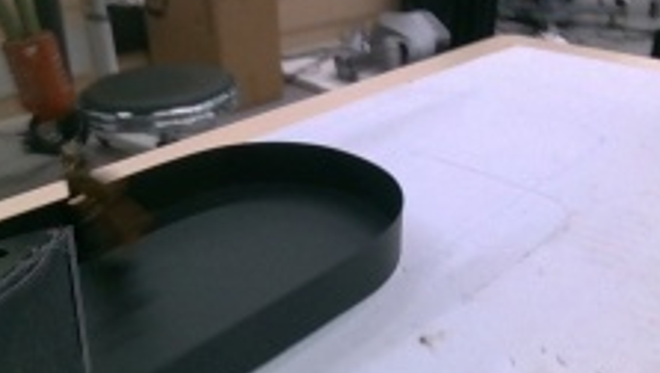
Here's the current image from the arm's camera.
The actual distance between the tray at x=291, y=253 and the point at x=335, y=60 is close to 99.7 in.
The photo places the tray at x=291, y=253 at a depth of 14.0 in.
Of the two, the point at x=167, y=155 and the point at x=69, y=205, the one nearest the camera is the point at x=69, y=205.
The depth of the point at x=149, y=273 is 13.3 in.
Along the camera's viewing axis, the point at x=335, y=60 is 111.0 in out.
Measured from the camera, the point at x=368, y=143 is 19.5 in away.
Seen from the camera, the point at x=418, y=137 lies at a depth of 19.9 in.
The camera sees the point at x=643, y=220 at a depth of 15.0 in.
